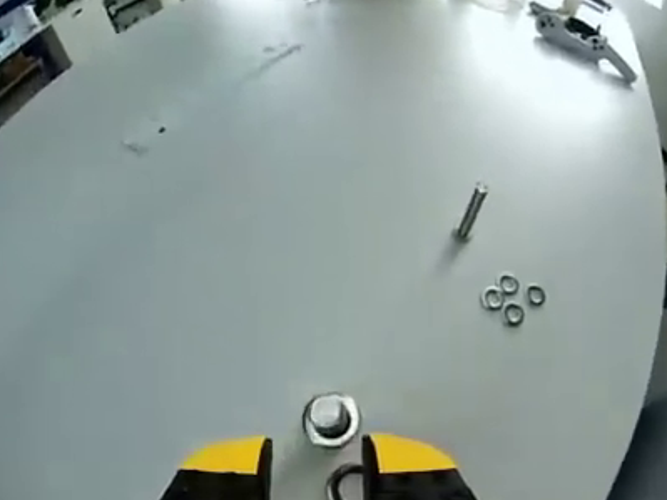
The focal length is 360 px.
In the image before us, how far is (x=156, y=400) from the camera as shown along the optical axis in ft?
0.742

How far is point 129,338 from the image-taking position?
9.98 inches

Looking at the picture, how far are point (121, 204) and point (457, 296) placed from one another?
0.348 metres

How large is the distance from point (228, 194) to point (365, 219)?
0.134 metres

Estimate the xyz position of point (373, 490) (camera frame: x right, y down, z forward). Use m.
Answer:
(0.011, 0.060, 0.074)

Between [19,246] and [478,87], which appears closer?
[19,246]

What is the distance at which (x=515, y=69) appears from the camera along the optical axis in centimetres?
46.3

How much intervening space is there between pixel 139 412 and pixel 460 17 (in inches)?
32.49

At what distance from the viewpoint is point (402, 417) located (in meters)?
0.217

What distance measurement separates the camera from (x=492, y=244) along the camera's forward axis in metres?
0.287

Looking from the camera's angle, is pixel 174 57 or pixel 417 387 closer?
pixel 417 387

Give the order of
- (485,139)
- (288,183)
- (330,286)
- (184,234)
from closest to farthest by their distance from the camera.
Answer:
(330,286) → (184,234) → (288,183) → (485,139)

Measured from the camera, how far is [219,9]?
671 mm

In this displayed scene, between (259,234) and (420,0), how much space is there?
70.2cm

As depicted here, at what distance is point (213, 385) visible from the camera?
9.17 inches

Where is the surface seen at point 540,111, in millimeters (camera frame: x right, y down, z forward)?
(286, -196, 400)

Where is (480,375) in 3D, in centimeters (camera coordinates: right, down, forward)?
(10.8, 8.9, 22.9)

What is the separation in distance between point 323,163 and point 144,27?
769 mm

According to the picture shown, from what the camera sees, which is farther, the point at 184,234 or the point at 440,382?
the point at 184,234

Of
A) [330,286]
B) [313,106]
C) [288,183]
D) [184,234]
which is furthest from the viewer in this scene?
[313,106]

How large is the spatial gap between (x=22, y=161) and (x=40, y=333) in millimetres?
393

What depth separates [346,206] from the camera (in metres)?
0.314

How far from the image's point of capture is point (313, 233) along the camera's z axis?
0.985ft
